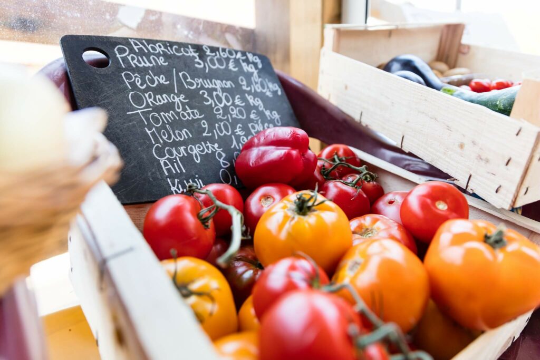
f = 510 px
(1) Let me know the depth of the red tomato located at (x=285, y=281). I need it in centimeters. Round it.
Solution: It's 39 cm away.
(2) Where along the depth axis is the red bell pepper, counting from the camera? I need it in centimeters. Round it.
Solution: It's 61 cm away.
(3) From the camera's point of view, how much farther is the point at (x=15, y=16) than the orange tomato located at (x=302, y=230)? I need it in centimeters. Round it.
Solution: Around 25 cm, I think.
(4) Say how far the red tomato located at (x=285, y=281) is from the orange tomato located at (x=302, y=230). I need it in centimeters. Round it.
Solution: ~9 cm
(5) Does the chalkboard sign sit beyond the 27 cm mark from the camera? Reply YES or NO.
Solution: YES.
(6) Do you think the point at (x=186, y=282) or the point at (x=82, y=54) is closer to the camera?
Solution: The point at (x=186, y=282) is nearer the lens.
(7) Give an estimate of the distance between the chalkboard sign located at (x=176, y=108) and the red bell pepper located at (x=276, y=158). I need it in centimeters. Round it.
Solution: I get 15 cm.
